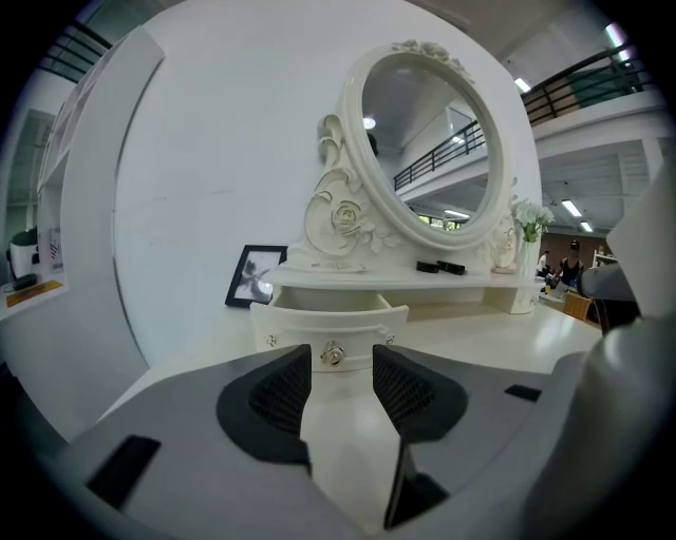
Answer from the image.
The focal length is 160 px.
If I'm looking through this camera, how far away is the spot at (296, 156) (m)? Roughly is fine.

0.33 m.

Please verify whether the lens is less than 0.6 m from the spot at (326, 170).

Yes.

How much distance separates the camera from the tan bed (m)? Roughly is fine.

No tan bed in this image.

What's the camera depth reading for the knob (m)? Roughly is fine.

0.14 m.

